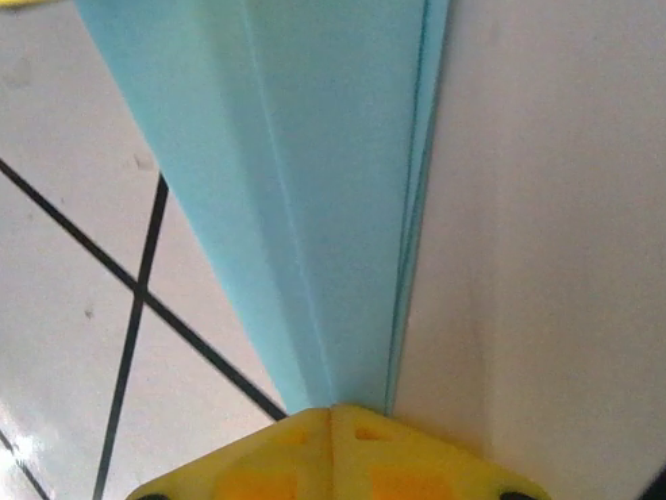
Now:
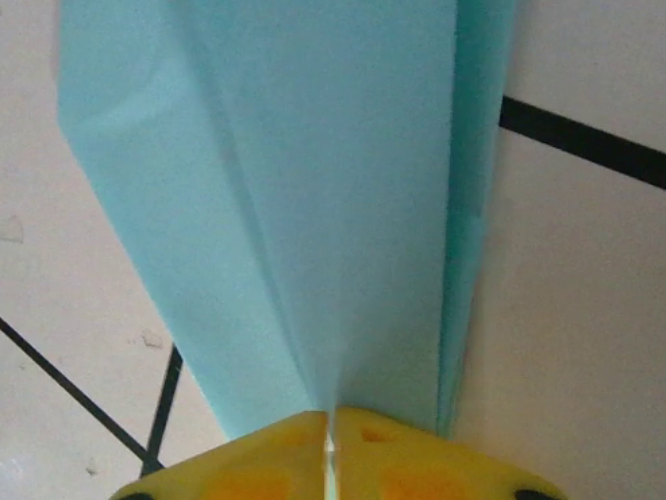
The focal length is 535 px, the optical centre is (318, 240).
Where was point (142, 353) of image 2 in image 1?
[135, 177]
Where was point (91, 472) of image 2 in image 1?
[88, 314]
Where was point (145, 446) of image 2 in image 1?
[136, 277]
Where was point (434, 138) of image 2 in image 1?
out of view
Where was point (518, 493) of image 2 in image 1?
on the gripper
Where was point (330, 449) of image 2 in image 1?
moved
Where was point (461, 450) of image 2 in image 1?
on the gripper
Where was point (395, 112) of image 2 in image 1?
out of view
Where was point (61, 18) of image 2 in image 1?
out of view
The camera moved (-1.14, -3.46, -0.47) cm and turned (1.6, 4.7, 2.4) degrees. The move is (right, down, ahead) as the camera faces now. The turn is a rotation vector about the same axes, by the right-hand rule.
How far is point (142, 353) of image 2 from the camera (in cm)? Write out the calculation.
Same point in image 1: (135, 177)
Lens distortion: small
With the camera's turn undone = (135, 177) rotated by (-1.6, -4.7, -2.4) degrees = (83, 199)
Parallax in y = 199 - 353 = -154 px
Pixels from centre = 199 - 240 = -41 px
Depth = (focal length × move down - pixels from centre × move ahead) / parallax = (535 × (-3.46) - (-41) × (-0.47)) / (-154) = (-1851.1 - 19.27) / (-154) = -1870.37 / (-154) = 12.1 cm
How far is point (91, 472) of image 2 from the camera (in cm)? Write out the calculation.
Same point in image 1: (88, 314)
Lens distortion: small
With the camera's turn undone = (88, 314) rotated by (-1.6, -4.7, -2.4) degrees = (37, 344)
Parallax in y = 344 - 472 = -128 px
Pixels from centre = 344 - 240 = 104 px
Depth = (focal length × move down - pixels from centre × move ahead) / parallax = (535 × (-3.46) - 104 × (-0.47)) / (-128) = (-1851.1 - (-48.88)) / (-128) = -1802.22 / (-128) = 14.1 cm
